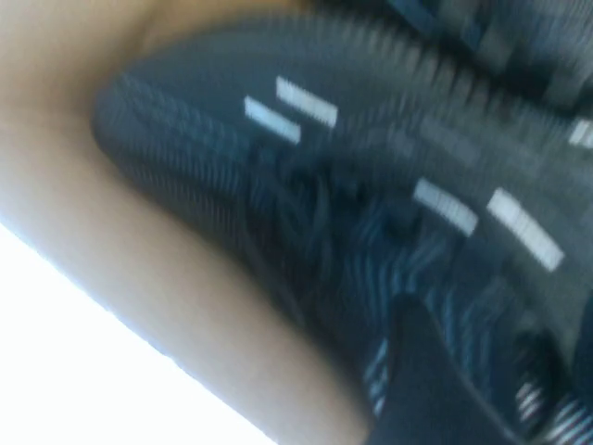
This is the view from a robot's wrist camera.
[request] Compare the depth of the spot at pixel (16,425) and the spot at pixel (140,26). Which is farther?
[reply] The spot at pixel (16,425).
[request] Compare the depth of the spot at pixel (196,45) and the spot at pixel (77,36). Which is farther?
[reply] The spot at pixel (77,36).
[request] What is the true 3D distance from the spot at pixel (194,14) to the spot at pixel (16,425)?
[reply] 24.4cm.
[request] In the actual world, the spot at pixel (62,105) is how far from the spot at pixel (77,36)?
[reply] 3.0cm.
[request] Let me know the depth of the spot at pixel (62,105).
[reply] 24.6cm.
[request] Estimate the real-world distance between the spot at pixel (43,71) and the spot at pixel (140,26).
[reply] 5.8cm.
